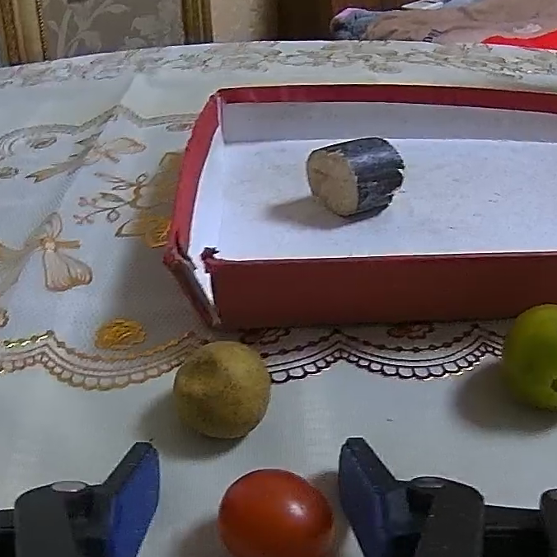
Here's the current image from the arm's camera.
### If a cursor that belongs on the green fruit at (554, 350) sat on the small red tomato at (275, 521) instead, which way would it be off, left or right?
left

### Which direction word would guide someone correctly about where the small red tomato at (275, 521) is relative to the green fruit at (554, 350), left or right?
left

